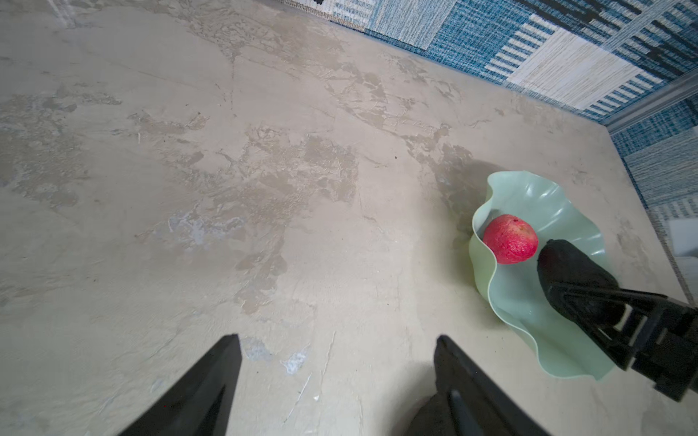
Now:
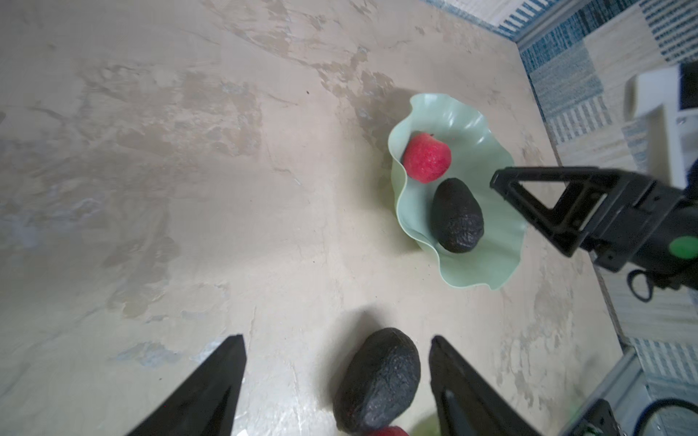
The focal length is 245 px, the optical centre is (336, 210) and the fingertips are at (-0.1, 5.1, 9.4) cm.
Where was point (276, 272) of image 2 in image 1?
[355, 305]
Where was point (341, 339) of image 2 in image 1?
[407, 388]
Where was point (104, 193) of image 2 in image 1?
[246, 215]
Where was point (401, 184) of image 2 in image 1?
[484, 260]
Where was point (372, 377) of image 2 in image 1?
[440, 434]
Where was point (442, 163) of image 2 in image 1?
[528, 250]
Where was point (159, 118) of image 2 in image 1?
[288, 167]
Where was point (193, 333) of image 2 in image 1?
[286, 340]
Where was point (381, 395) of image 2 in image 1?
out of view
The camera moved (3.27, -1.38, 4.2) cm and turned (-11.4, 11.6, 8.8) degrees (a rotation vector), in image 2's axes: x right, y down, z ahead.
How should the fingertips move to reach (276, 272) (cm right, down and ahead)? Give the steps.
In image 1: (355, 305)
Lens distortion: small
With the camera's turn undone = (355, 305) rotated by (11.4, -11.6, -8.8) degrees = (316, 252)
Parallax in x = 316 − 276 = 40 px
Pixels from centre = 316 − 336 = -20 px
Depth = (focal length × move right − pixels from centre × move ahead) / parallax = (245 × 3.27 − (-20) × 4.2) / 40 = (801.15 − (-84)) / 40 = 885.15 / 40 = 22.1 cm
Right of the camera ≈ -5.4 cm
Down from the camera ≈ 5.2 cm
Offset = (right, down, depth) − fingertips = (-5.4, 5.2, 22.1) − (-0.1, 5.1, 9.4) = (-5.3, 0.1, 12.7) cm
Would closing now pinch that exact spot? no
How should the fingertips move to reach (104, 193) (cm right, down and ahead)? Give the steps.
In image 1: (246, 215)
Lens distortion: small
With the camera's turn undone = (246, 215) rotated by (11.4, -11.6, -8.8) degrees = (181, 183)
Parallax in x = 181 − 104 = 77 px
Pixels from centre = 181 − 336 = -155 px
Depth = (focal length × move right − pixels from centre × move ahead) / parallax = (245 × 3.27 − (-155) × 4.2) / 77 = (801.15 − (-651)) / 77 = 1452.15 / 77 = 18.9 cm
Right of the camera = (x − centre x) × depth / focal length = (104 − 336) × 18.9 / 245 = -17.9 cm
Down from the camera = (y − centre y) × depth / focal length = (193 − 210) × 18.9 / 245 = -1.3 cm
Offset = (right, down, depth) − fingertips = (-17.9, -1.3, 18.9) − (-0.1, 5.1, 9.4) = (-17.8, -6.4, 9.5) cm
Would closing now pinch that exact spot? no
